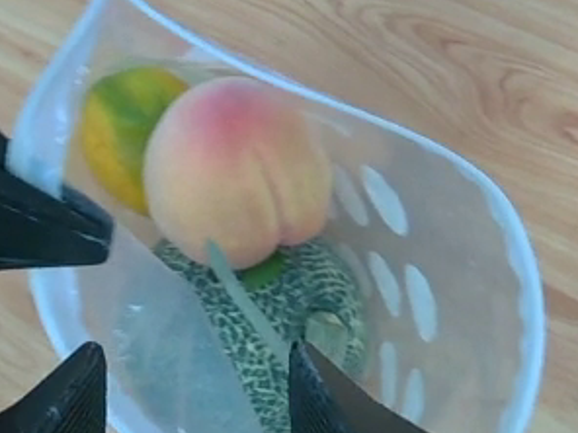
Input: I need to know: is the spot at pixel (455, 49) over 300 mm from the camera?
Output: yes
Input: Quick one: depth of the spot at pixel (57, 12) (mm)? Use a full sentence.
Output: The camera is separated from the spot at pixel (57, 12) by 513 mm.
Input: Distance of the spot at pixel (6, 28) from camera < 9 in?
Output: no
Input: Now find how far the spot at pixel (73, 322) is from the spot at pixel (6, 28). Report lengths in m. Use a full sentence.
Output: As the crow flies, the spot at pixel (6, 28) to the spot at pixel (73, 322) is 0.372 m.
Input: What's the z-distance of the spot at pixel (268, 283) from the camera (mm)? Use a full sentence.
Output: Looking through the camera, the spot at pixel (268, 283) is about 240 mm away.
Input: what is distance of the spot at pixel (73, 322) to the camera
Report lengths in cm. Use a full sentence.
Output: The range from the camera to the spot at pixel (73, 322) is 20.9 cm.
